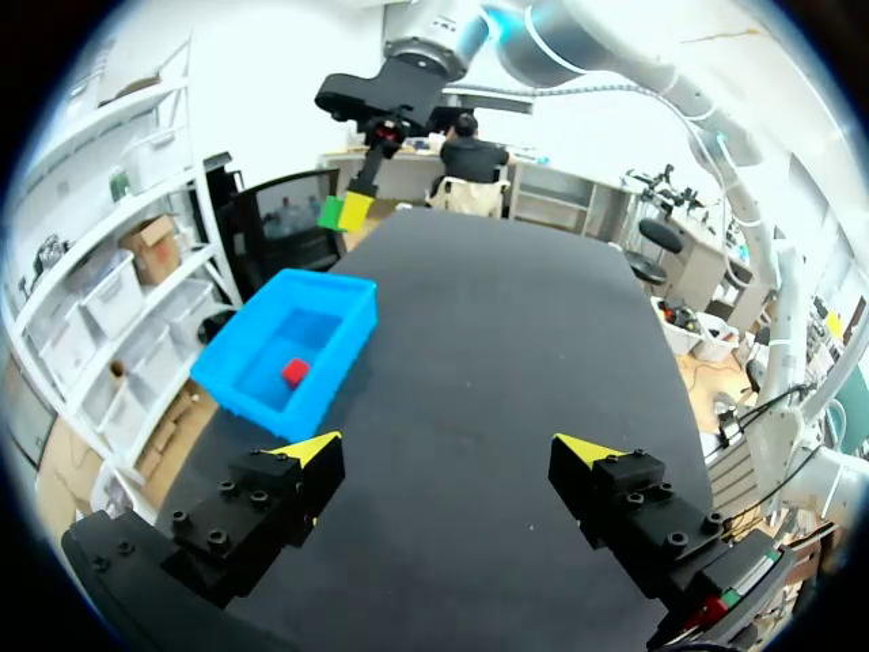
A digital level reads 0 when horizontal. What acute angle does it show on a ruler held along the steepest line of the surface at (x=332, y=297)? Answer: 89°
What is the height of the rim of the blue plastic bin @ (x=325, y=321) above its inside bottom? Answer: 6.9 centimeters
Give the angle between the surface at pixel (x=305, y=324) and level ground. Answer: 1°
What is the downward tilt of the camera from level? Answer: 41°
